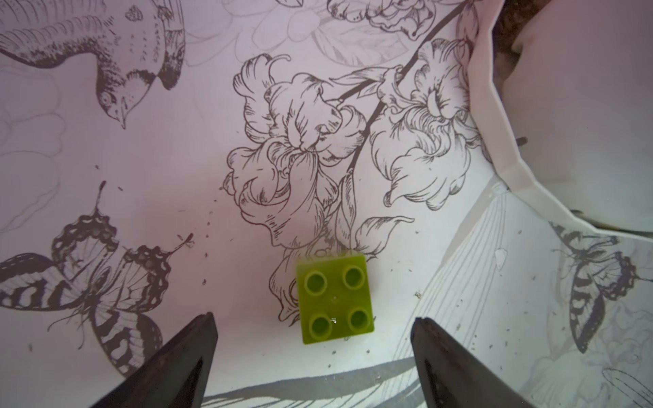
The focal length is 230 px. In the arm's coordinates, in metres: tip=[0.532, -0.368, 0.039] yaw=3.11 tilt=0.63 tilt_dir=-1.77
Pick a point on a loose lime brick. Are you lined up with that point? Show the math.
Loose lime brick: pixel (335, 298)
Going straight down, the gripper lands at: (316, 329)
Error right in the image ≈ 0.008 m
Error up in the image ≈ 0.012 m
Image right, in the arm's axes = (cos(yaw), sin(yaw)) = (cos(3.11), sin(3.11)) = (-1.000, 0.032)
Image up, in the arm's axes = (-sin(yaw), cos(yaw)) = (-0.032, -1.000)
Move = error right · image right + error up · image up = 0.008 · (-1.000, 0.032) + 0.012 · (-0.032, -1.000) = (-0.008, -0.012) m
Target = tip + move = (0.532, -0.368) + (-0.008, -0.012) = (0.524, -0.380) m
Length of the move = √((-0.008)² + (-0.012)²) = 0.014 m
Lined up (within 0.02 m)? 0.014 < 0.02, so yes
